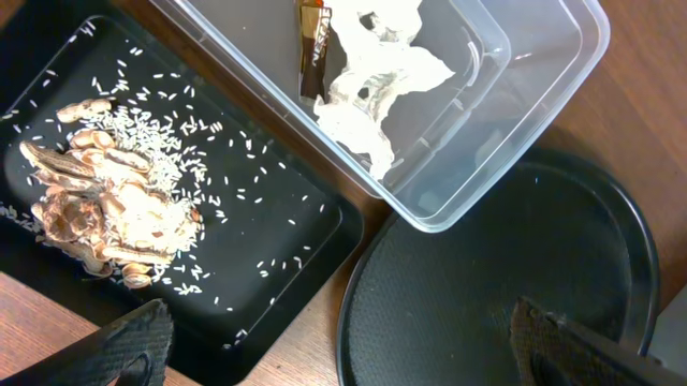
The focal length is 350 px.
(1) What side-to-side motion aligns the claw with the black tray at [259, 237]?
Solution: Left: 2.9 in.
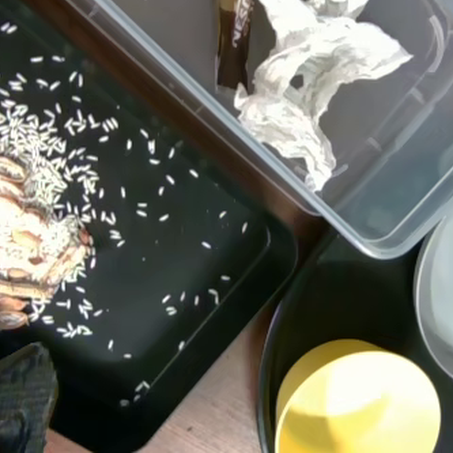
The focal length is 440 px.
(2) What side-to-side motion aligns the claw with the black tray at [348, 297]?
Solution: Right: 2.2 in.
